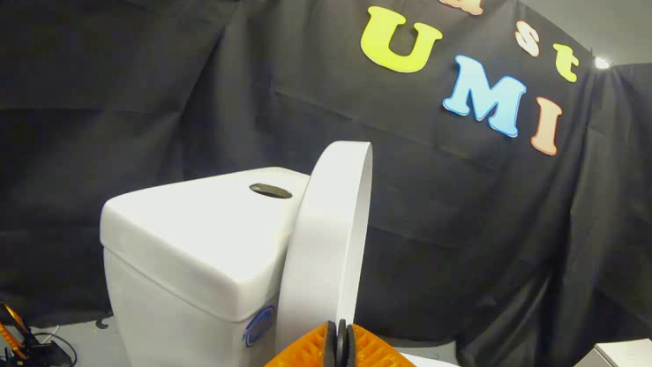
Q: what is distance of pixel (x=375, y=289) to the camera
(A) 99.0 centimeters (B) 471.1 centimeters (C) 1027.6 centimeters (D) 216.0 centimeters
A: (A)
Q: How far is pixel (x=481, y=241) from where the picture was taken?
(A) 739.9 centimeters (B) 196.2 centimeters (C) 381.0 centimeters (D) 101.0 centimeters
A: (D)
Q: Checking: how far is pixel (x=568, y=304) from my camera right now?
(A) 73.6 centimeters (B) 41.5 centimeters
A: (A)
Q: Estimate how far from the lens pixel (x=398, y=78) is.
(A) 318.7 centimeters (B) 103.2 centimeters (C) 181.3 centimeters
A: (B)
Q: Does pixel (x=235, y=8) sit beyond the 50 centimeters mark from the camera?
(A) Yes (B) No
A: (A)
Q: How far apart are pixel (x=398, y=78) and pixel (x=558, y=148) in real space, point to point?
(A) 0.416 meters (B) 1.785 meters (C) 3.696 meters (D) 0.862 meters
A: (D)
